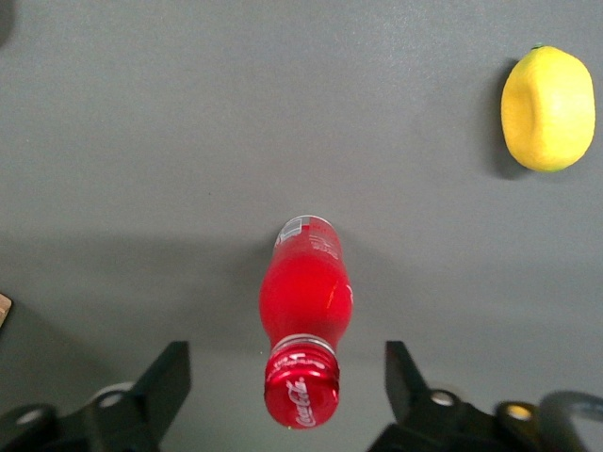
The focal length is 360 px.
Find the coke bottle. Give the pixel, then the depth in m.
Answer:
(304, 315), 0.163 m

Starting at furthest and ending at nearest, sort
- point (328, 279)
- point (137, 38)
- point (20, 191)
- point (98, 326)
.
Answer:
point (98, 326) > point (20, 191) > point (137, 38) > point (328, 279)

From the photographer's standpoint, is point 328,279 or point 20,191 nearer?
point 328,279

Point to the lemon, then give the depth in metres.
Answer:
(548,109), 0.235 metres

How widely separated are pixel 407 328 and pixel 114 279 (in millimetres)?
257

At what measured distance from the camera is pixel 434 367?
0.329m

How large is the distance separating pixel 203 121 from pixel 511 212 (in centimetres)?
25.9

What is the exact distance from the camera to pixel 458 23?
0.265 metres

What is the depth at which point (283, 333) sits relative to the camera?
0.156 metres

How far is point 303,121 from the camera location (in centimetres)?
28.0

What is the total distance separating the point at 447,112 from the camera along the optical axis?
0.279m

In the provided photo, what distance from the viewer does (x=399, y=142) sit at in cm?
28.4

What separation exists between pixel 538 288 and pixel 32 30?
451 millimetres

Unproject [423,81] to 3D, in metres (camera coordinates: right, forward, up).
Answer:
(0.089, 0.274, 0.110)

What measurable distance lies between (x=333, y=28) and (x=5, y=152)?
27.1 cm

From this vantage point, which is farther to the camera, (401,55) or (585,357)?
(585,357)

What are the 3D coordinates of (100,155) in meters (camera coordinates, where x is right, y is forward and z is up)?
(-0.162, 0.284, 0.056)

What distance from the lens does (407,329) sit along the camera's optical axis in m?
0.320

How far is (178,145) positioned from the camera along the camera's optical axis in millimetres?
283
